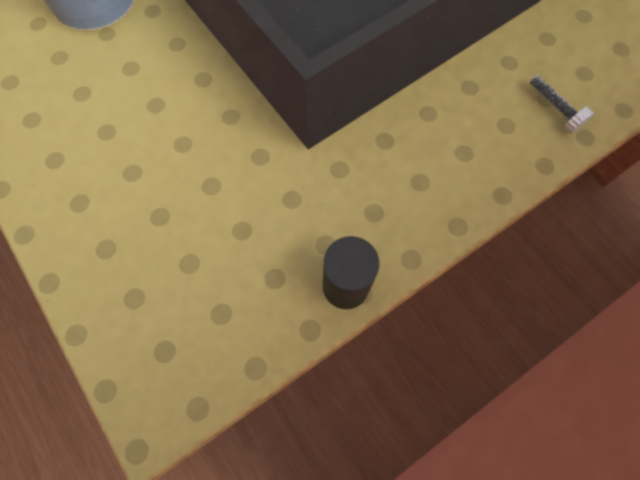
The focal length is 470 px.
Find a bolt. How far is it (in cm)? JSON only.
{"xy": [562, 105], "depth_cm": 32.5}
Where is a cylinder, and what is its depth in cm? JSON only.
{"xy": [349, 271], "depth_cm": 24.3}
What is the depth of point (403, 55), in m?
0.302
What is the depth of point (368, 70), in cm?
29.0
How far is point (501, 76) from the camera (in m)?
0.347
